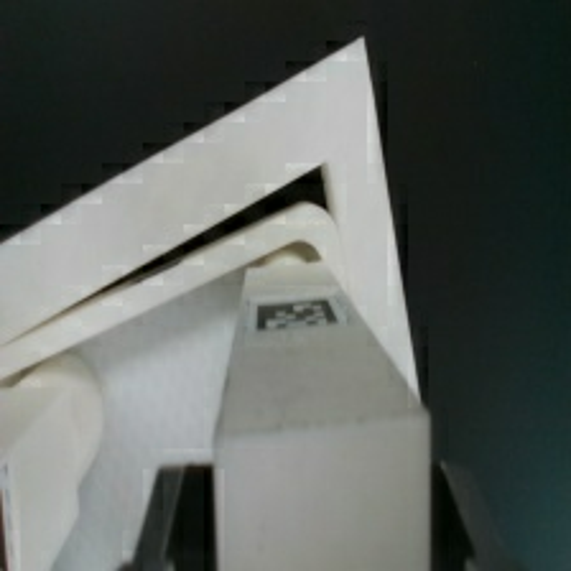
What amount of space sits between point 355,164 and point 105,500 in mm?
143

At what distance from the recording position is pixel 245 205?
154 millimetres

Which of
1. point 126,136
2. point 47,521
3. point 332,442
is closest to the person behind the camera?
point 332,442

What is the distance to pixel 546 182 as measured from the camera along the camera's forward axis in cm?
18.5

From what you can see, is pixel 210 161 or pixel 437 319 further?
pixel 437 319

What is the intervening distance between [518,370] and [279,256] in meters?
0.122

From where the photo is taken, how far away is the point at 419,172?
0.182m

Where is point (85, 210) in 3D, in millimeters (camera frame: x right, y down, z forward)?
(-76, -15, 150)

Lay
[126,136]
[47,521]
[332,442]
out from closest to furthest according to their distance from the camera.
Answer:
[332,442], [47,521], [126,136]

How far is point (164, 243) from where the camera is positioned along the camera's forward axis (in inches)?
6.03

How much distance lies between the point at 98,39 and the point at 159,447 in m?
0.104

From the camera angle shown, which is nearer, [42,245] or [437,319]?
[42,245]

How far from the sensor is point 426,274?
0.613 ft

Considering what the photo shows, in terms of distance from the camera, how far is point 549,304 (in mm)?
191

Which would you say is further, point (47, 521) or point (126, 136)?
point (126, 136)

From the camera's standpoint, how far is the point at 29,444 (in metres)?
0.133

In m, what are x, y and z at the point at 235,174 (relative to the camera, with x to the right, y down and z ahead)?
(-0.020, -0.023, 0.152)

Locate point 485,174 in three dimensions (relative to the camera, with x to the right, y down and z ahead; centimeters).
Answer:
(8.9, -2.7, 18.4)

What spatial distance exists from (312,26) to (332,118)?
0.036 metres

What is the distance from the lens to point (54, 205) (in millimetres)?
177

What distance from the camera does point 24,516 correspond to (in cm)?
12.7

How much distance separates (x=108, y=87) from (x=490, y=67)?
16.7 cm

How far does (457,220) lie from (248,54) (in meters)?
0.103
